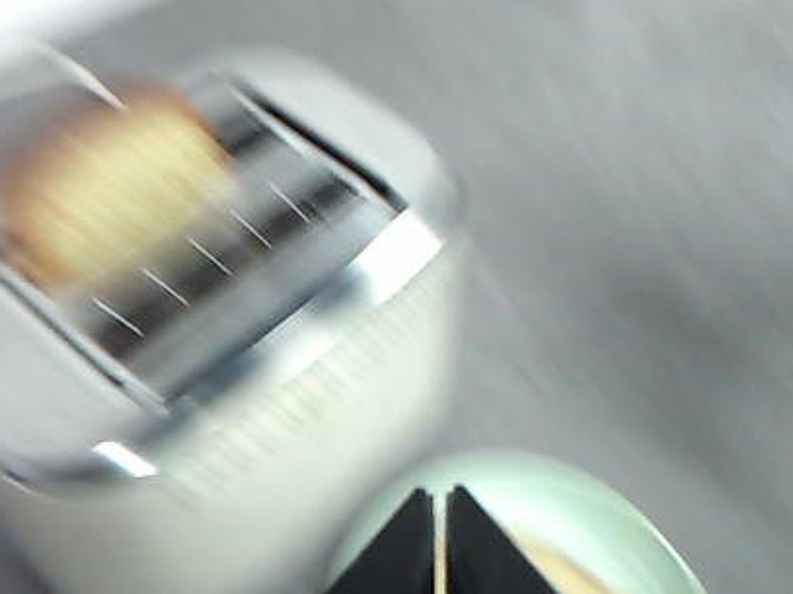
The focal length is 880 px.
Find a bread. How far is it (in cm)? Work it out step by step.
Location: (112, 182)
Endpoints: (9, 253), (203, 123)
Size in pixels = √((203 − 9)² + (253 − 123)²) = 234 px
Physical size ≈ 10.2 cm
Distance from the camera = focal length × physical size ÷ size in pixels = 880 × 10.2 ÷ 234 = 38.4 cm
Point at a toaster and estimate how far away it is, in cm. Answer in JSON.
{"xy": [174, 435], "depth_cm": 34.0}
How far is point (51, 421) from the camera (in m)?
0.333
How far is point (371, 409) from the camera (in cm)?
47.3
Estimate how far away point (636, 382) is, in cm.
59.6
